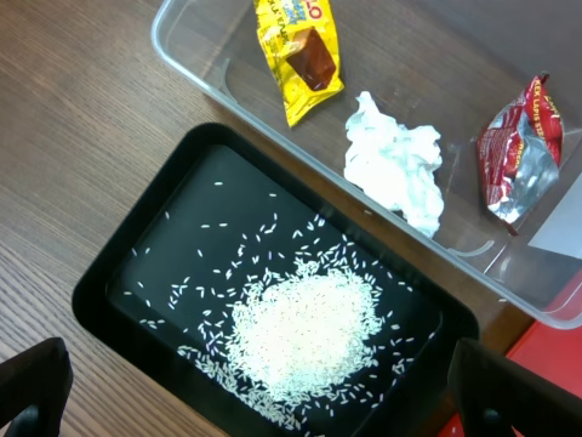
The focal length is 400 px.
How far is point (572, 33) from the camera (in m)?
0.322
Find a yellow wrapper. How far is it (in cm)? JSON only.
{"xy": [300, 50], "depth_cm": 28.2}
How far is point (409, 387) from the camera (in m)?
0.331
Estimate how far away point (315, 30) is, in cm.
27.7
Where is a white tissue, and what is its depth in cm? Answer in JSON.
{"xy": [397, 159], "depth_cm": 29.4}
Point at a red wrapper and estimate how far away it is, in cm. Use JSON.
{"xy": [518, 151], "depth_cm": 27.8}
